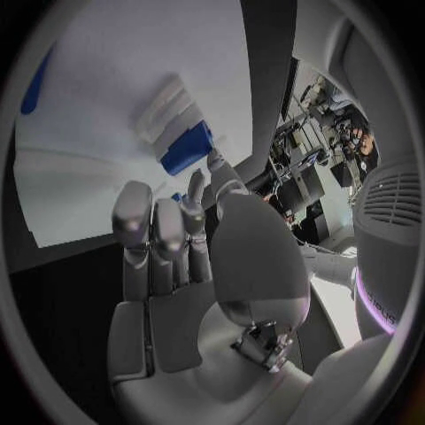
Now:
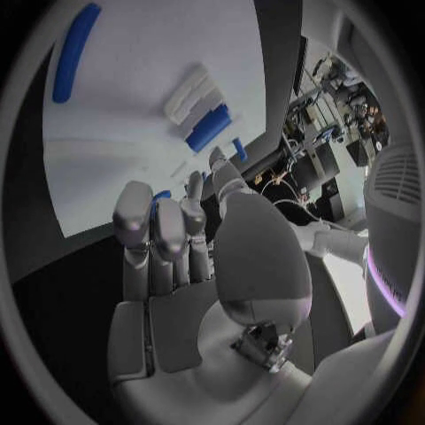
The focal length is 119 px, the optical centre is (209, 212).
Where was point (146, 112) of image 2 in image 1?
[116, 126]
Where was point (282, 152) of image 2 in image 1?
[268, 176]
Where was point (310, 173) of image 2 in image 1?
[295, 196]
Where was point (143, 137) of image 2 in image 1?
[115, 154]
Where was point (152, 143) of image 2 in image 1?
[126, 162]
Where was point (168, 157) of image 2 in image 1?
[145, 177]
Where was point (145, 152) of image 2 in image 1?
[118, 171]
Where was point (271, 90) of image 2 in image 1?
[258, 111]
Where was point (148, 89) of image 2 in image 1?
[117, 101]
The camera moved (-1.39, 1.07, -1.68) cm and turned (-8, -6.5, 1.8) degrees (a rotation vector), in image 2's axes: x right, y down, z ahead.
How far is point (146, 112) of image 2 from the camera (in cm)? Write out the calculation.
Match in image 1: (116, 126)
Lens distortion: too large to triangulate
Depth by eye ≈ 9.6 cm
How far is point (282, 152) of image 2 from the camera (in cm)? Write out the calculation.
Match in image 1: (268, 176)
Lens distortion: too large to triangulate
Depth by eye ≈ 123.5 cm
